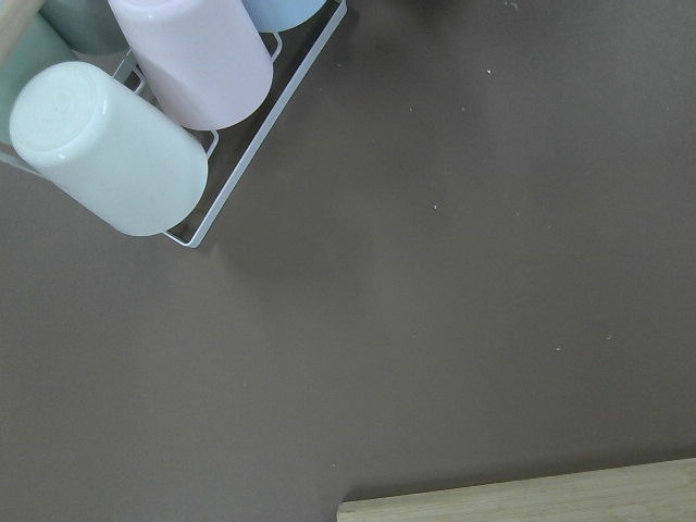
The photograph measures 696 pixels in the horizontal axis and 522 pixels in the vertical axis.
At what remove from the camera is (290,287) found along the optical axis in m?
0.385

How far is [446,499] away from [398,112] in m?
0.284

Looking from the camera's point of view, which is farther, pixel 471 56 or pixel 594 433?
pixel 471 56

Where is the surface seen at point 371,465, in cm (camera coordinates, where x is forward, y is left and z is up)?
(36.7, -1.7, -14.7)

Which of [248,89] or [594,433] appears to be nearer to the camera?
[248,89]

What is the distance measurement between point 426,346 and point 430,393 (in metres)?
0.034

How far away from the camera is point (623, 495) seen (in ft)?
1.088

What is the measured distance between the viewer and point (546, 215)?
1.211 feet

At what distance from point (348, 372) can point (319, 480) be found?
0.081 m

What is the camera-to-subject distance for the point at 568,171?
0.370 m

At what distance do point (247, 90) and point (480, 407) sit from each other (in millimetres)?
264

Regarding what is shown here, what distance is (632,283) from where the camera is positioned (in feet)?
1.178

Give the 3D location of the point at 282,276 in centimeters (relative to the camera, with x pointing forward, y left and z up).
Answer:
(38.6, 5.1, -1.0)

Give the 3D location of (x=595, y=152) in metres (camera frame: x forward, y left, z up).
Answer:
(0.369, -0.180, 0.081)

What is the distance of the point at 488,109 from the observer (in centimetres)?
38.1

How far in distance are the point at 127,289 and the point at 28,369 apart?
103 mm

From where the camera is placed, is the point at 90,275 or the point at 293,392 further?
the point at 90,275

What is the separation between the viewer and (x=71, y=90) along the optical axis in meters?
0.241

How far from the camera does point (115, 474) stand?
38.7cm

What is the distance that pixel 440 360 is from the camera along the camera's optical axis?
1.208ft

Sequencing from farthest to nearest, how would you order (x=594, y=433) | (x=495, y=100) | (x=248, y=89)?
(x=495, y=100) → (x=594, y=433) → (x=248, y=89)

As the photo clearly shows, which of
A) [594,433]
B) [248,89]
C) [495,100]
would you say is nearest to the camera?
[248,89]

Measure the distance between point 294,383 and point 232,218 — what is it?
0.136m
